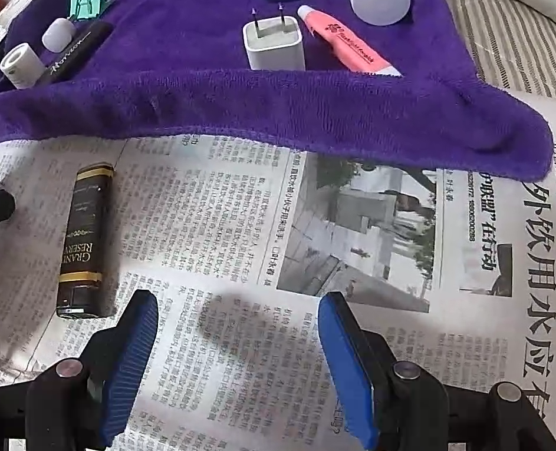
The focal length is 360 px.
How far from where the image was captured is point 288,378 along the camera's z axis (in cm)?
12.4

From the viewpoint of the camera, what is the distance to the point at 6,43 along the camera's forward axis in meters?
0.213

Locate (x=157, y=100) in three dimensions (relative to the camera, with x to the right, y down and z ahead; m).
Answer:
(-0.055, -0.058, 0.155)

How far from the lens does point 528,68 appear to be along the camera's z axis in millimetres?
171

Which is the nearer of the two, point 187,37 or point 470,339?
point 470,339

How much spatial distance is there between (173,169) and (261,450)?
0.131m

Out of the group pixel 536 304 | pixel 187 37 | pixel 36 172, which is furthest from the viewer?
pixel 187 37

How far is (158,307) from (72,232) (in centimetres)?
5.7

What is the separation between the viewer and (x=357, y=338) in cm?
9.3

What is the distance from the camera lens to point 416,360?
120 mm

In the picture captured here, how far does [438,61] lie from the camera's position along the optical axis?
13.7cm

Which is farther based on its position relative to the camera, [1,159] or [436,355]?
[1,159]

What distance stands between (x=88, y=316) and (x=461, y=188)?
0.172 m

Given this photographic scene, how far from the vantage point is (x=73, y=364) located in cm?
7.2

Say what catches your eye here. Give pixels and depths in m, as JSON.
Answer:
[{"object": "pink tube", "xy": [345, 40], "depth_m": 0.169}]

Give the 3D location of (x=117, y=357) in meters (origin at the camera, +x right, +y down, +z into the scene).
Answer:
(-0.039, 0.033, 0.079)

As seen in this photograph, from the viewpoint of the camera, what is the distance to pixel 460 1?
0.664 ft

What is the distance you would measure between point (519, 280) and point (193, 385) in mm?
136
